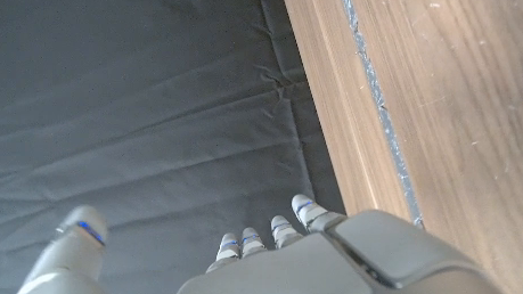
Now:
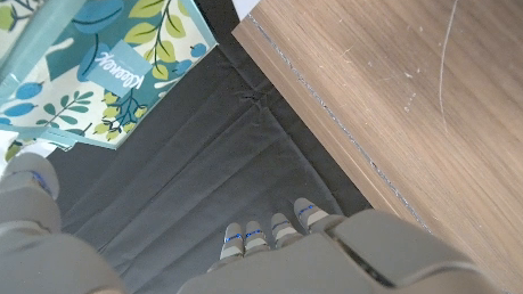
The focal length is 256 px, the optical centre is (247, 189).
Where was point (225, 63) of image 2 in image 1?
[261, 27]
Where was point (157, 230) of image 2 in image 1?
[99, 182]
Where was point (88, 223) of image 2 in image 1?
[20, 133]
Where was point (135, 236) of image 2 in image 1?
[69, 175]
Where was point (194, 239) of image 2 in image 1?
[138, 213]
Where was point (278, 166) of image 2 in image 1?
[274, 175]
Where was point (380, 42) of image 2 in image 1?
out of view
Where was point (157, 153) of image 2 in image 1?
[139, 91]
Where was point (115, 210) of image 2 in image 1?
[60, 133]
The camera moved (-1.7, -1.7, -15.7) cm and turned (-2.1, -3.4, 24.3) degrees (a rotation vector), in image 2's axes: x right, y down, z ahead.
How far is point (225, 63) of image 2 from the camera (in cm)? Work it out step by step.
Same point in image 1: (261, 27)
Lens distortion: small, but non-square pixels can throw off triangulation
Depth ≈ 70.8 cm
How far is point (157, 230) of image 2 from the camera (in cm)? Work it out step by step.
Same point in image 1: (99, 182)
Lens distortion: small
Corrected for the turn = (99, 182) rotated by (2.1, 3.4, -24.3) degrees = (126, 230)
Disparity in x = 126 - 157 = -31 px
Pixels from centre = 126 - 247 = -121 px
Depth = (focal length · move right - pixels from centre · move ahead) / disparity = (256 · (-1.7) - (-121) · (-15.7)) / (-31) = (-435.2 - 1899.7) / (-31) = -2334.9 / (-31) = 75.3 cm
